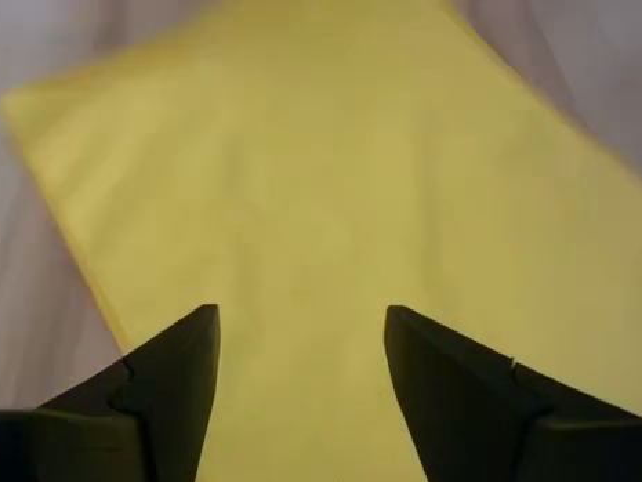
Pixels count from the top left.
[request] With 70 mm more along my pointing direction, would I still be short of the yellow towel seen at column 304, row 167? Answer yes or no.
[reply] Yes
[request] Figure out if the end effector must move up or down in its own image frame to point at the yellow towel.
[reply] Up
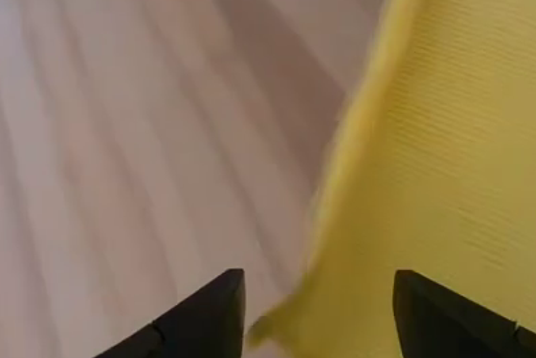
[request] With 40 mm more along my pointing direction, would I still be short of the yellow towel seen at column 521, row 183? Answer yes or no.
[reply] No
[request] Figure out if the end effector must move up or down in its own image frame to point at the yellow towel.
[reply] Up
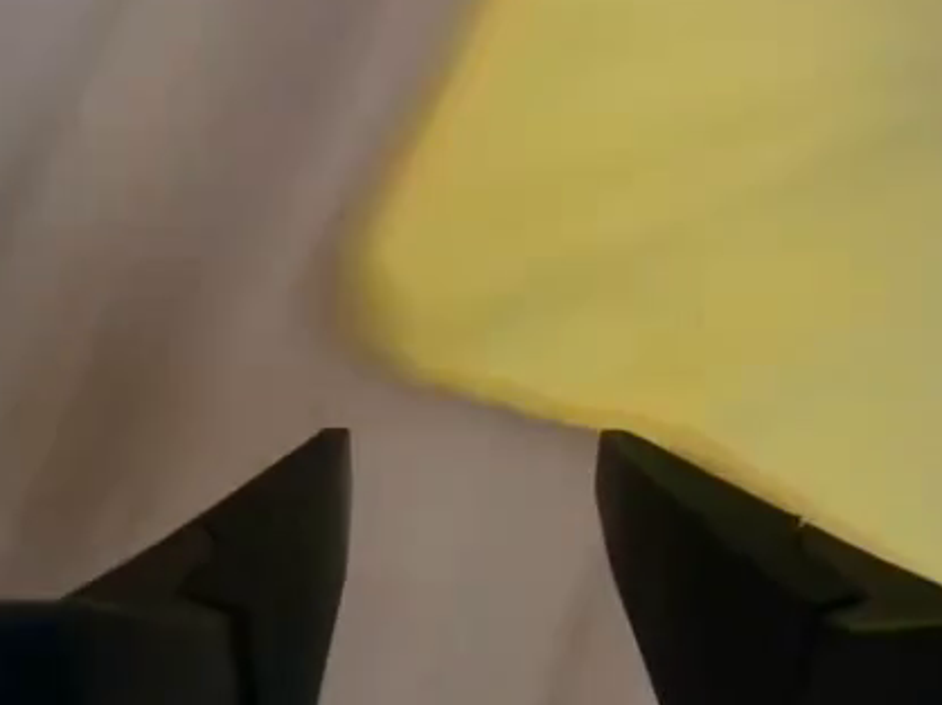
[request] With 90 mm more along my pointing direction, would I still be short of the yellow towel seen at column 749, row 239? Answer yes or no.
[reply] Yes
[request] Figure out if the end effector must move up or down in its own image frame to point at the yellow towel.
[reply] Up
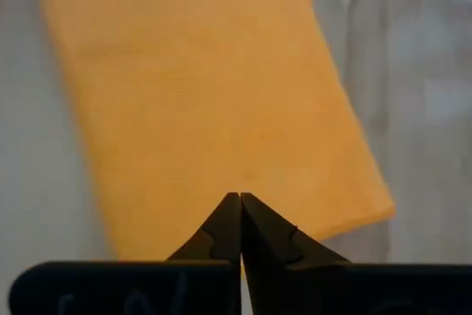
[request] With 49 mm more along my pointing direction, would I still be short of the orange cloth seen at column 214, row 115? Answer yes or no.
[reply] Yes
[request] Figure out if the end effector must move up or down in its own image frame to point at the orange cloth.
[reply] Up
